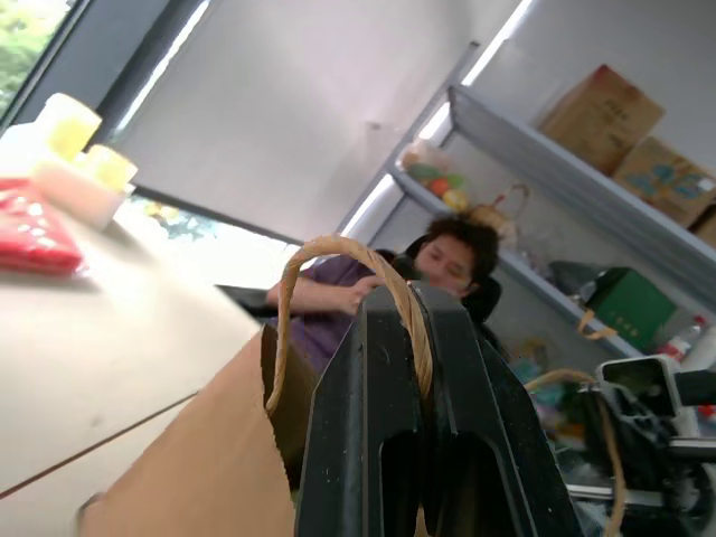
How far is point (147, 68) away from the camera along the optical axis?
2.771 ft

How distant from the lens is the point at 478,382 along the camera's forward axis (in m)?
0.06

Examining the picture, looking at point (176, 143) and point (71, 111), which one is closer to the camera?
point (71, 111)

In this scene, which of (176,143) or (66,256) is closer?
(66,256)

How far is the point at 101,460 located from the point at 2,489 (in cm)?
6.7

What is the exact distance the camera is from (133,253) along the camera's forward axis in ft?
2.03

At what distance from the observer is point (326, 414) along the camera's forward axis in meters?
0.06

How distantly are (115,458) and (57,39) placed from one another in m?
0.91

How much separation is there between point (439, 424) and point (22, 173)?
0.63 meters

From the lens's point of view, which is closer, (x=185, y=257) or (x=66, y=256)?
(x=66, y=256)

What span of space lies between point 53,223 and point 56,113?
17.8 cm

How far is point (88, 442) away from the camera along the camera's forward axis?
0.30m

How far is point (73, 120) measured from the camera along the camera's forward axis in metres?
0.55

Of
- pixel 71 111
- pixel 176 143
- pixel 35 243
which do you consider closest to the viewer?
pixel 35 243

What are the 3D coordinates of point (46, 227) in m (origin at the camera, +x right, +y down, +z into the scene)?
(-0.322, -0.043, 0.451)

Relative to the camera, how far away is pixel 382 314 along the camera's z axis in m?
0.07

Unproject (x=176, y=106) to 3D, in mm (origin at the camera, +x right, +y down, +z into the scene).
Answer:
(-370, -331, 889)

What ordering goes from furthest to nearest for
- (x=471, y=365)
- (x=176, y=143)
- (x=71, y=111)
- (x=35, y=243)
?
(x=176, y=143), (x=71, y=111), (x=35, y=243), (x=471, y=365)

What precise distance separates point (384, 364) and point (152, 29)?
98.9 centimetres

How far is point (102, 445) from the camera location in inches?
12.06

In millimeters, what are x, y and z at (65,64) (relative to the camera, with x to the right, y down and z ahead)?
(-550, -386, 818)

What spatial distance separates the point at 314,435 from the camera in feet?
0.20
